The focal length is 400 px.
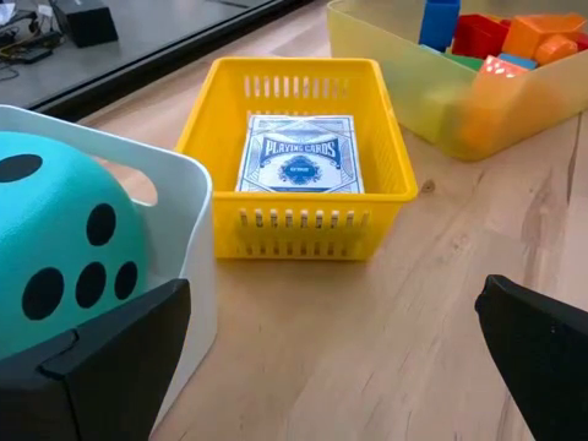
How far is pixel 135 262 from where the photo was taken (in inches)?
6.92

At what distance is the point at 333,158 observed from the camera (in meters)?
0.22

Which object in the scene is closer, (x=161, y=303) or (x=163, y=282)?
(x=161, y=303)

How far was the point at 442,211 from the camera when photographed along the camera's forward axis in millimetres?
248

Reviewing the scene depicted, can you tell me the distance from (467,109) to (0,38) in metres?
3.40

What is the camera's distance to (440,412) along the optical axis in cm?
16.0

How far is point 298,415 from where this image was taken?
159 mm

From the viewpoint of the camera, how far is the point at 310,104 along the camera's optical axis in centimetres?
29.2

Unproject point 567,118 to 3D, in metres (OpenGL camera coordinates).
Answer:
(0.228, 0.085, -0.325)

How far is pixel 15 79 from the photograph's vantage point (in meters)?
2.35

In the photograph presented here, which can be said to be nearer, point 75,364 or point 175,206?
point 75,364

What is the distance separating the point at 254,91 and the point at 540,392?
0.839 feet

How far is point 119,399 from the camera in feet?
0.24

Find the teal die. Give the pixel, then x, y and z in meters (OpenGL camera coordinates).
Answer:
(14,245), at (-0.083, -0.007, -0.118)

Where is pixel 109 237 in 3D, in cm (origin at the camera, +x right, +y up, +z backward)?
(-7.2, -0.6, -15.5)

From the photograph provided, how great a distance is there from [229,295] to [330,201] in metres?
0.07

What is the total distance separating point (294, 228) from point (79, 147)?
9.9 cm

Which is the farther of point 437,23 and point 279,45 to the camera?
point 279,45
